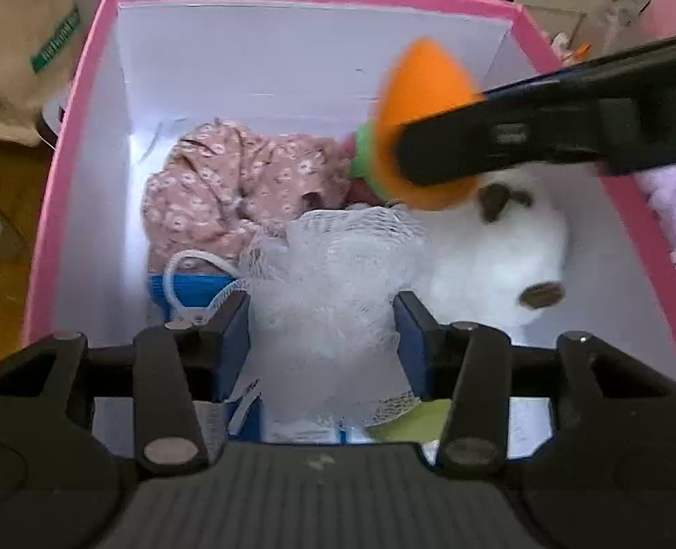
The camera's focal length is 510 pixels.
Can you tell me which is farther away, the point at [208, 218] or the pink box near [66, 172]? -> It's the point at [208, 218].
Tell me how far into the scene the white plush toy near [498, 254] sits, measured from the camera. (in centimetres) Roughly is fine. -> 19 centimetres.
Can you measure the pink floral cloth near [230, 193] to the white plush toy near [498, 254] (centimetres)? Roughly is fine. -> Close to 12 centimetres.
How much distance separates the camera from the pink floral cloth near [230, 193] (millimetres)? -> The depth is 222 millimetres.
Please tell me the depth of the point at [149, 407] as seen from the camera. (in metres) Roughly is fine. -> Roughly 0.08 metres from the viewpoint.
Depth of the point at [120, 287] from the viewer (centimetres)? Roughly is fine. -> Maybe 21 centimetres.
